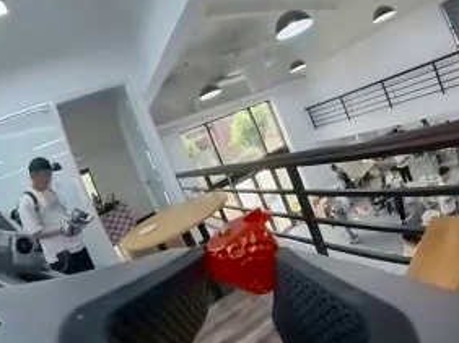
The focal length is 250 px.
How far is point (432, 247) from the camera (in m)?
0.413
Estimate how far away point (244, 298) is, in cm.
127.1
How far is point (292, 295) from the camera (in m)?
0.071
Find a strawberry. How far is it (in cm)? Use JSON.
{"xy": [244, 251], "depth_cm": 9.4}
